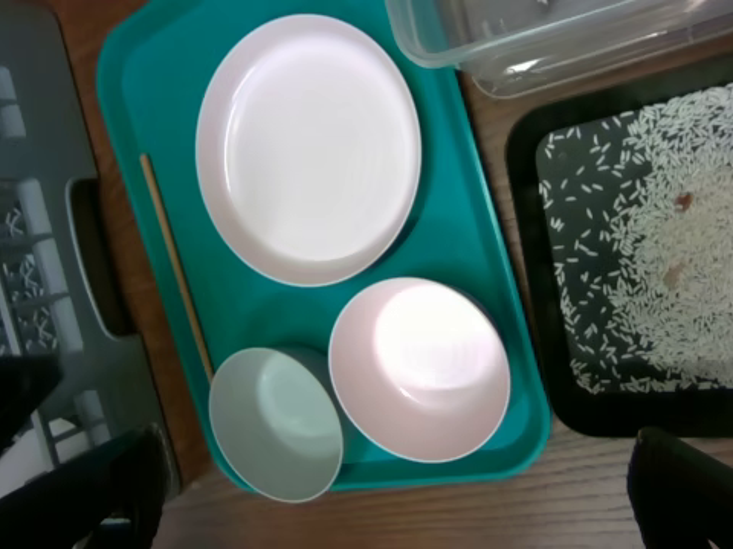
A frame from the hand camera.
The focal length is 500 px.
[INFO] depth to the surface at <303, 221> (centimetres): 37.7
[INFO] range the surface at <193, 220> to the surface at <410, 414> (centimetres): 24.5
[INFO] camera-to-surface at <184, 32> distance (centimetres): 40.2
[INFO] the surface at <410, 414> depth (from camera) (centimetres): 34.9
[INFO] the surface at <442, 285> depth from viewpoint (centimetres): 31.3
